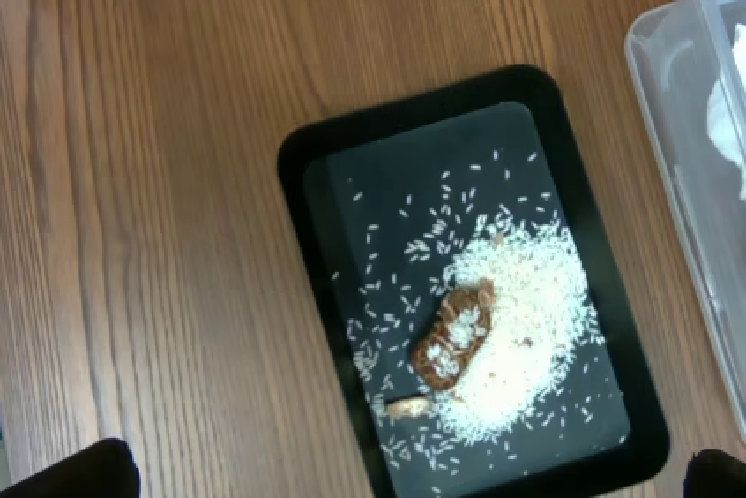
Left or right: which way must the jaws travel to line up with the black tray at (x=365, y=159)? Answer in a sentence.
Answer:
The black tray at (x=365, y=159) is positioned to the gripper's left.
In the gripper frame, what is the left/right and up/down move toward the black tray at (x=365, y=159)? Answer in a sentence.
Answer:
To line the gripper up with the black tray at (x=365, y=159) in its own frame, it should move 3.3 cm to the left and 3.4 cm down.
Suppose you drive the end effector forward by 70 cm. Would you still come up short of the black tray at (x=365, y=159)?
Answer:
No
